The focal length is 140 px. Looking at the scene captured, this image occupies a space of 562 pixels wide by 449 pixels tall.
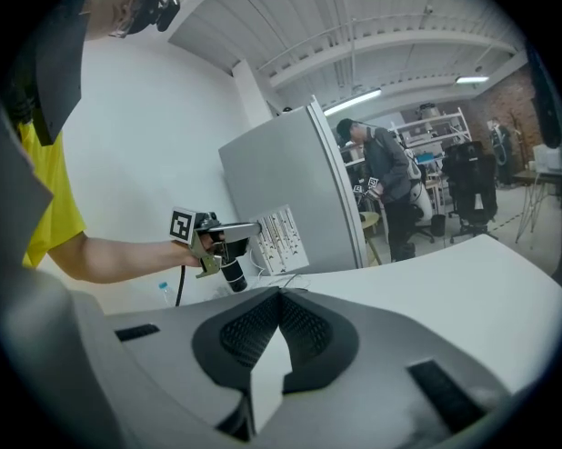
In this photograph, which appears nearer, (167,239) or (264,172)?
(167,239)

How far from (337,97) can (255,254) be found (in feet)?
11.241

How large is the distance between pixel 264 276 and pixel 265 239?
479mm

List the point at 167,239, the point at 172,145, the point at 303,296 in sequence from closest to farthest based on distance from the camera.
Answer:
the point at 303,296, the point at 167,239, the point at 172,145

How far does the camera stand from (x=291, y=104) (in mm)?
2299

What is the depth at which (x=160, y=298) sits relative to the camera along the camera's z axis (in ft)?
1.221

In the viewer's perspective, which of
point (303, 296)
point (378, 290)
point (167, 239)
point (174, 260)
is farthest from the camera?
point (167, 239)

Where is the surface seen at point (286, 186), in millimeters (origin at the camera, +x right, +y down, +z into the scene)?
(27, -168, 596)

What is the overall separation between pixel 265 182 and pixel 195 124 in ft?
2.051

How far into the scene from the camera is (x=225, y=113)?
2.998 feet

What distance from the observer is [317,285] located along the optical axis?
0.501 metres

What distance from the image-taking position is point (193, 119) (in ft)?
2.077

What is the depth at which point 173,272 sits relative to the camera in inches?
17.55

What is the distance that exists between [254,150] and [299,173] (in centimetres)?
24.7

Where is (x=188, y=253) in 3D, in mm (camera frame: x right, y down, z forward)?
(-202, 64, 266)

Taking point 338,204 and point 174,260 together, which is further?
point 338,204

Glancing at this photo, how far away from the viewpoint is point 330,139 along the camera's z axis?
486 millimetres

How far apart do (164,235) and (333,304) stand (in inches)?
24.35

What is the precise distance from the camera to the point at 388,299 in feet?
1.018

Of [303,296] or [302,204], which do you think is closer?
[303,296]

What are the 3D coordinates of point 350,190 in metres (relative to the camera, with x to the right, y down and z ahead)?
(0.281, -0.136, 0.512)

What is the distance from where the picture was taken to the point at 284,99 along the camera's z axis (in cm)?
210.2

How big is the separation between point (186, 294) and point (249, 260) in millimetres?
398
